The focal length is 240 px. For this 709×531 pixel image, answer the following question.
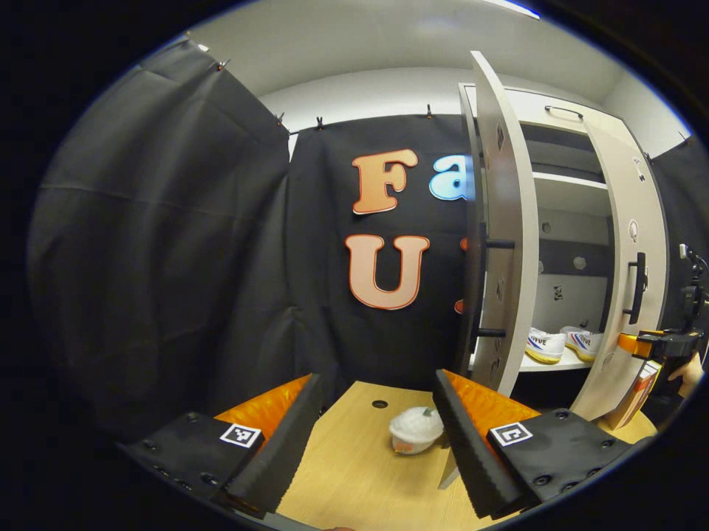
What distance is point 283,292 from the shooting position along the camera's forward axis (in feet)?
3.010

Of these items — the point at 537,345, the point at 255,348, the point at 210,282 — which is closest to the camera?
the point at 537,345

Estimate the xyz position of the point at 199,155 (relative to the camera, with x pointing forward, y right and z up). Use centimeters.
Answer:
(54.2, -49.1, 38.2)

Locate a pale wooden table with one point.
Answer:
(355, 472)

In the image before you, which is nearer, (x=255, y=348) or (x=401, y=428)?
(x=401, y=428)

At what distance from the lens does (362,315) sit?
951 mm

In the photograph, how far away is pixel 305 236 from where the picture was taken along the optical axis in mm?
975

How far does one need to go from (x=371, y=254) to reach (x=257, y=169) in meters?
0.601

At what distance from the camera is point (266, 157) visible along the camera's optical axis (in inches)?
33.93

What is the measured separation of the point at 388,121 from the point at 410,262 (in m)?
0.815

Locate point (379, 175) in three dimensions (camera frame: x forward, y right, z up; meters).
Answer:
(0.912, 0.099, 0.427)

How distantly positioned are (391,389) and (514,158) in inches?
38.96

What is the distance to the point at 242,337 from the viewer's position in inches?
28.92

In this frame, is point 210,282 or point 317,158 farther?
point 317,158

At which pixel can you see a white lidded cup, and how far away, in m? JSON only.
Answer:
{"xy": [416, 430], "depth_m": 0.405}

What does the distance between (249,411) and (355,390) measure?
911 millimetres

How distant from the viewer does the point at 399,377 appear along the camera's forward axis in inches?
35.40

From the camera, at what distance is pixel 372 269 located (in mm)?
916

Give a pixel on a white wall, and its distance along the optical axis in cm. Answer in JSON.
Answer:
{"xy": [377, 92], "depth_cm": 104.1}

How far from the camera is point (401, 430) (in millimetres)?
420
